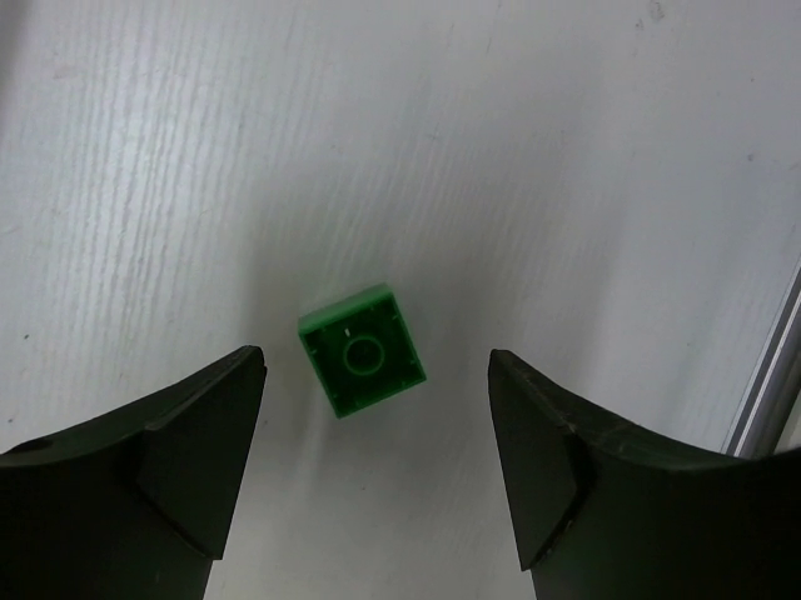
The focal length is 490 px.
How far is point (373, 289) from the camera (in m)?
0.168
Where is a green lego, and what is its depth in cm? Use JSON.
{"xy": [357, 343], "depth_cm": 15.5}
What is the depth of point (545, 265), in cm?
18.2
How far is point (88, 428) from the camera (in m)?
0.085
